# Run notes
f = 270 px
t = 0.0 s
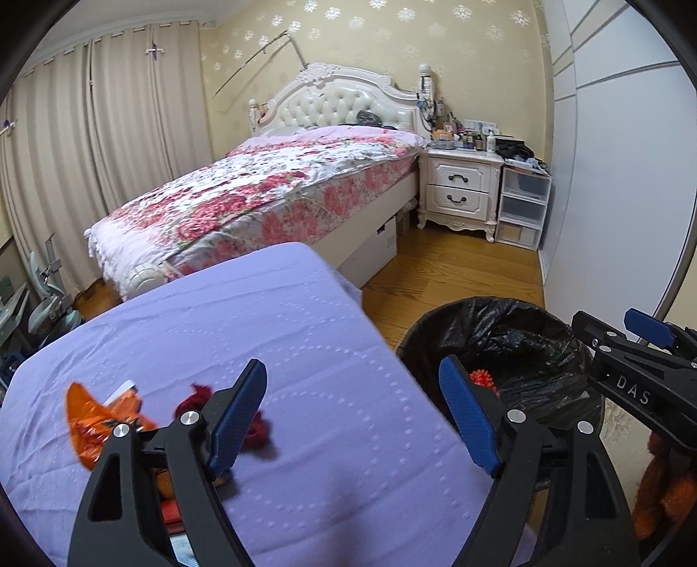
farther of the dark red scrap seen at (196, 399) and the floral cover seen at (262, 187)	floral cover
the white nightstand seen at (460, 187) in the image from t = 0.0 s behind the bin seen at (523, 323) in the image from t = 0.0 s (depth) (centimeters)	114.3
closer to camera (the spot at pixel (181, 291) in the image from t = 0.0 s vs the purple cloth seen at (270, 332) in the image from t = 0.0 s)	purple cloth seen at (270, 332) in the image from t = 0.0 s
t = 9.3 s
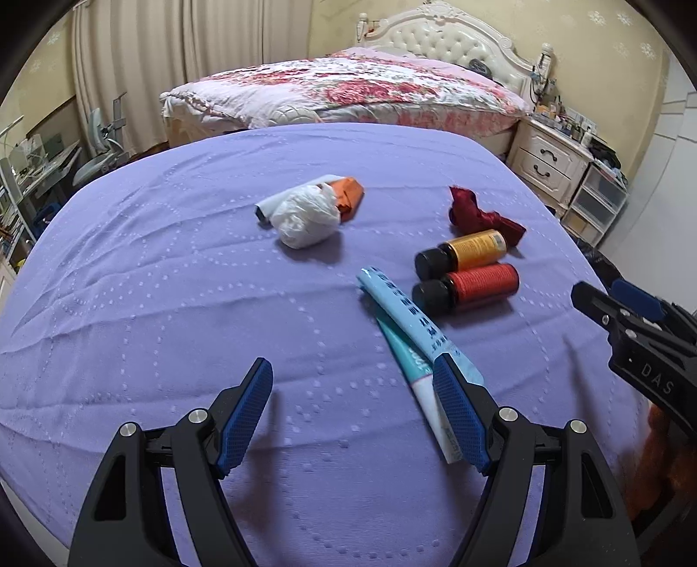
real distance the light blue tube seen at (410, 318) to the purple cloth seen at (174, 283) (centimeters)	15.5
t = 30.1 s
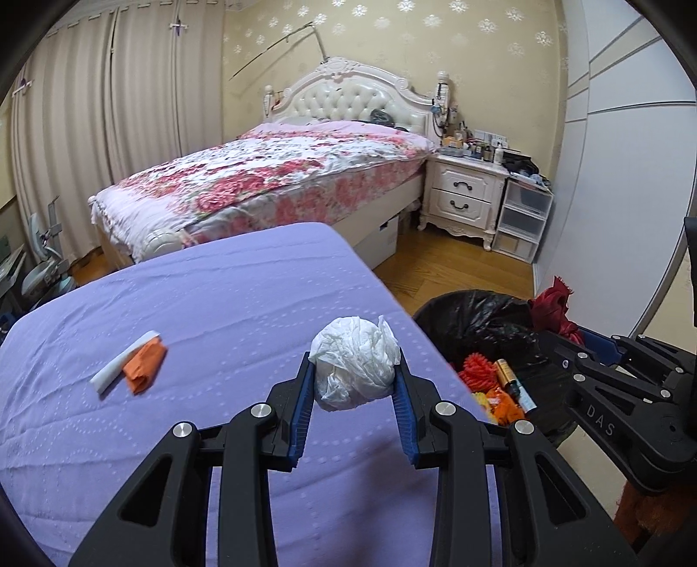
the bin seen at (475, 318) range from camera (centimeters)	38.8
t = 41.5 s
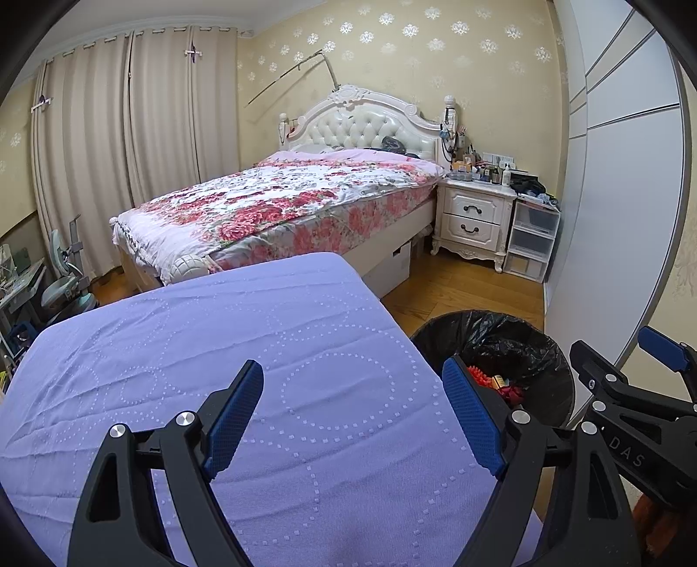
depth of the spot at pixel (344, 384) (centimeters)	23.7
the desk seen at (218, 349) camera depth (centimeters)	27.8
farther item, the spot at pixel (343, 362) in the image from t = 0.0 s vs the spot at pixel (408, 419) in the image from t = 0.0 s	spot at pixel (343, 362) in the image from t = 0.0 s
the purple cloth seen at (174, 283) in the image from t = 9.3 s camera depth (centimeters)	15.6
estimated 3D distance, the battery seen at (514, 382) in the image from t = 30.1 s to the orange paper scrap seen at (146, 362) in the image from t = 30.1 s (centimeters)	46.4
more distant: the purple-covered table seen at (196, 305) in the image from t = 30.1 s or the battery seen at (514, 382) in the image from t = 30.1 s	battery
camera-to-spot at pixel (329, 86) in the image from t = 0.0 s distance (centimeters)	176.0
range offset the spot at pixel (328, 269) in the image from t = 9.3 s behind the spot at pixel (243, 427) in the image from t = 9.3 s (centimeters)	9.2
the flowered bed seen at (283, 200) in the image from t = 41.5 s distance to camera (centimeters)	82.2
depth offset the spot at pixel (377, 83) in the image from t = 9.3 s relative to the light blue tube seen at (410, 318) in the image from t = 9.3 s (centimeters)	46.9
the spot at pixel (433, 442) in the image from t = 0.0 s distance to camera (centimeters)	14.4
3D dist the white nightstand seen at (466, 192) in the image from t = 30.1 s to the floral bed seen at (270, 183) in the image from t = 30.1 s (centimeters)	130.9
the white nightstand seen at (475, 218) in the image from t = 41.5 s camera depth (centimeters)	157.3
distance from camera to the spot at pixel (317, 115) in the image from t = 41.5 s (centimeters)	221.0
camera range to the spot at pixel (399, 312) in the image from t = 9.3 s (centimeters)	13.6
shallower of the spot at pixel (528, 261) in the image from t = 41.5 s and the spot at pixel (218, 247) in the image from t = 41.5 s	spot at pixel (218, 247) in the image from t = 41.5 s
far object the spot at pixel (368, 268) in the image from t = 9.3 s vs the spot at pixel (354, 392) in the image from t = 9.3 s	spot at pixel (368, 268) in the image from t = 9.3 s
